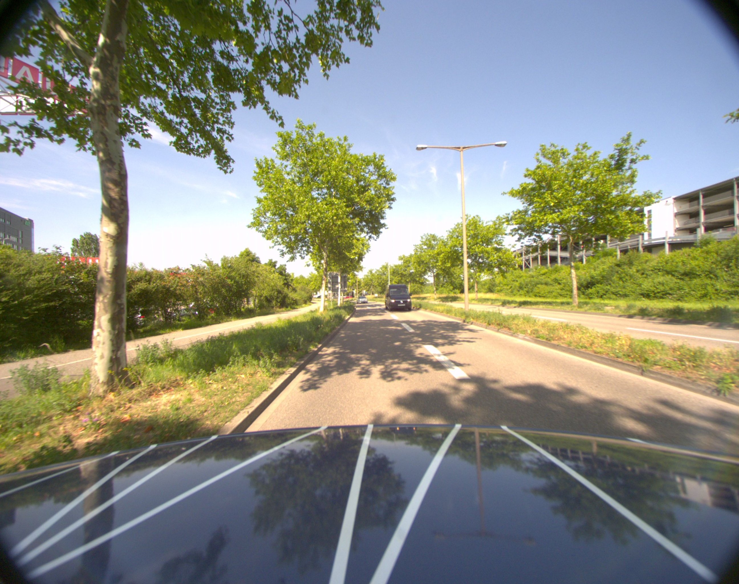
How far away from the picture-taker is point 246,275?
21.0 meters

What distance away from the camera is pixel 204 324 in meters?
14.9

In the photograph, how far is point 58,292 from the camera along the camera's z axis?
8.43 m

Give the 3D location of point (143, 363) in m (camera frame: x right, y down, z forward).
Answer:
(-4.70, 1.41, 5.36)

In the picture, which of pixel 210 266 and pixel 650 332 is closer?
pixel 650 332

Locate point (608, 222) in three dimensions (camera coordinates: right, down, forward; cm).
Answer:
(1535, -464, 1678)

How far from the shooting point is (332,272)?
3961 cm

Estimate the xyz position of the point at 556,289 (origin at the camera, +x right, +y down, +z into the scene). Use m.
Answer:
(28.04, -0.82, 39.28)

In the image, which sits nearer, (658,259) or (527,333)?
(527,333)

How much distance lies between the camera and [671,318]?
36.8 feet

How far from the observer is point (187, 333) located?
12482 mm

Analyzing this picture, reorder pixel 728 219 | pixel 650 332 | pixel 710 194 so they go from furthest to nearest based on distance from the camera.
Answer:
pixel 710 194 → pixel 728 219 → pixel 650 332

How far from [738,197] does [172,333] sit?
86.3m

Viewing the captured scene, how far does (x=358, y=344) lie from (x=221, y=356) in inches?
164

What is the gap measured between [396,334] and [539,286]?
134 feet

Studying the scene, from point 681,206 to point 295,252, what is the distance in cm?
8527

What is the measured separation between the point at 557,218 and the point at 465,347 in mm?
13822

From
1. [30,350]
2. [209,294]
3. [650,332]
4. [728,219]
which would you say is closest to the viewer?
[30,350]

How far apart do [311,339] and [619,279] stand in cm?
3549

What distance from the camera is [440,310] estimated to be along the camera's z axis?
62.6ft

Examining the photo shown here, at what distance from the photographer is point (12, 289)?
285 inches

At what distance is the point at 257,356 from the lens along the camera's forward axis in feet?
19.9

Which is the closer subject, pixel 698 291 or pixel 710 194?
pixel 698 291
